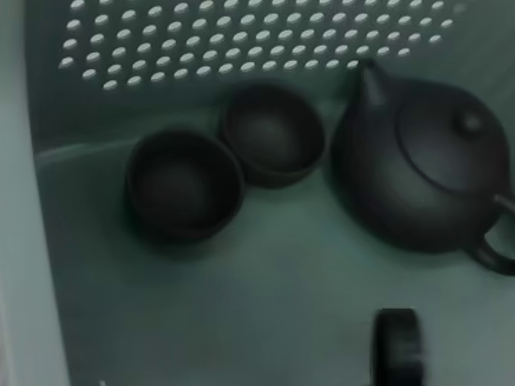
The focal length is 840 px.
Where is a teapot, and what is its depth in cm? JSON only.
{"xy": [421, 148], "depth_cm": 34.3}
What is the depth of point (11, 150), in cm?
17.3
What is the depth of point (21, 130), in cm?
17.5
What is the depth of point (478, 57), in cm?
37.9
